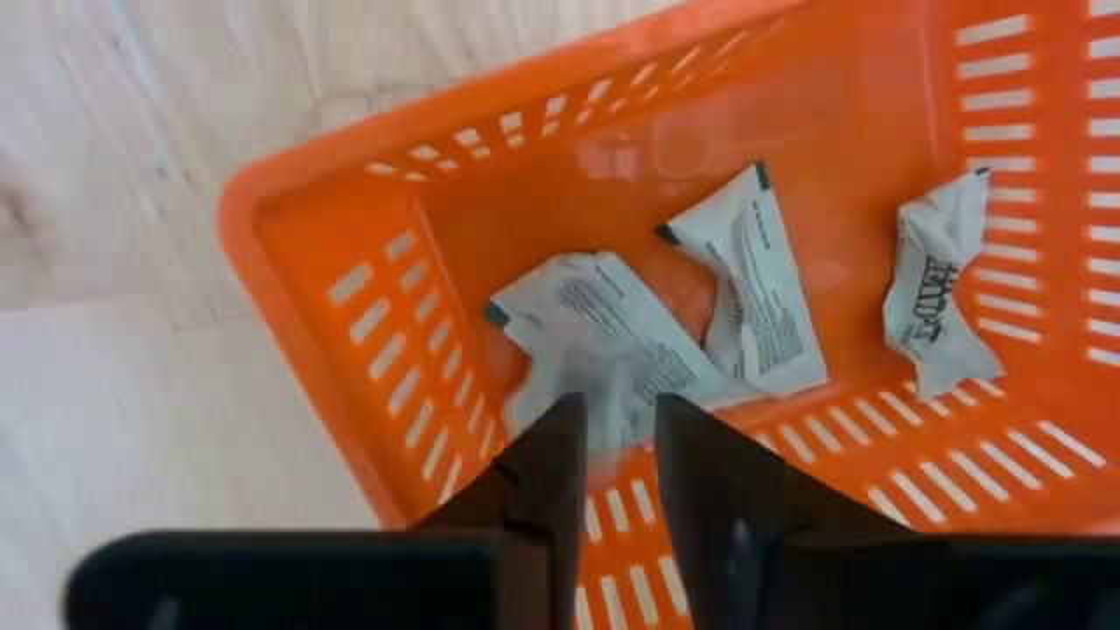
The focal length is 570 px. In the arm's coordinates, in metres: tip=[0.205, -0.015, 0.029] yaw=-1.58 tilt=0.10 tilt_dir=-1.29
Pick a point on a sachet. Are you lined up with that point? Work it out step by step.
Sachet: pixel (597, 336)
Going straight down, the gripper lands at: (593, 351)
Offset right in the image ≈ 0.001 m
Offset up in the image ≈ 0.004 m
Image right, in the arm's axes = (cos(yaw), sin(yaw)) = (cos(-1.58), sin(-1.58)) = (-0.009, -1.000)
Image up, in the arm's axes = (-sin(yaw), cos(yaw)) = (1.000, -0.009)
Move = offset right × image right + offset up × image up = 0.001 × (-0.009, -1.000) + 0.004 × (1.000, -0.009) = (0.004, -0.001) m
Target = tip + move = (0.205, -0.015) + (0.004, -0.001) = (0.209, -0.016) m
Length of the move = √(0.004² + (-0.001)²) = 0.004 m
Lined up (within 0.02 m)? 0.004 < 0.02, so yes
